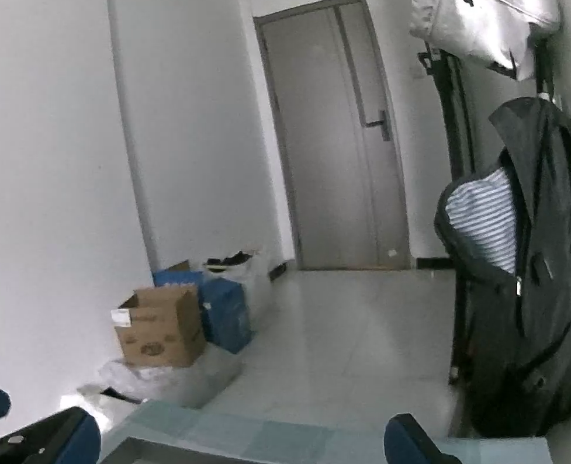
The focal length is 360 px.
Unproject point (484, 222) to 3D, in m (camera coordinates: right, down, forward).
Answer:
(0.246, -0.023, 0.402)

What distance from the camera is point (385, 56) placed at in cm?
220.1

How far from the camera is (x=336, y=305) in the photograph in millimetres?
1867

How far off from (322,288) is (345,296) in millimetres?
225

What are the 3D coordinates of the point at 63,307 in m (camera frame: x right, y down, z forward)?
(-0.703, 0.210, 0.974)

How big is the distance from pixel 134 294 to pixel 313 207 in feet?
5.268

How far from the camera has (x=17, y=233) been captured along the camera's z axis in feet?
2.822

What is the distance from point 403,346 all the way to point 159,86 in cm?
156.5

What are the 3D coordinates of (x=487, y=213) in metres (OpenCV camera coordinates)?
(0.251, -0.036, 0.403)

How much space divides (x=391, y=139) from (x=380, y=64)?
53.6 cm

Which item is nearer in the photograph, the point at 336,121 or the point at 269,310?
the point at 269,310

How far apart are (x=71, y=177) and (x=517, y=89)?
132.1cm

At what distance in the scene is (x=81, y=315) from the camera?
103.5cm

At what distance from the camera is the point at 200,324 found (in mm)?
1207

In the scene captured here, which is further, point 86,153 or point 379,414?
point 86,153

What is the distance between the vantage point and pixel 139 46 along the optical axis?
56.67 inches

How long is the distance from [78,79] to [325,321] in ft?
4.899

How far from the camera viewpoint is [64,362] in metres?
0.938

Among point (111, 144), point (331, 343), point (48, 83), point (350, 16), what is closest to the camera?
point (48, 83)

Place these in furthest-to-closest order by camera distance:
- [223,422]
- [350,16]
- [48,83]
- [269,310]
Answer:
[350,16] > [269,310] > [48,83] > [223,422]

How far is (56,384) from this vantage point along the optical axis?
891 millimetres

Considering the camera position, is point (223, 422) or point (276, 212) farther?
point (276, 212)

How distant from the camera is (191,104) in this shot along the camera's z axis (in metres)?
1.781
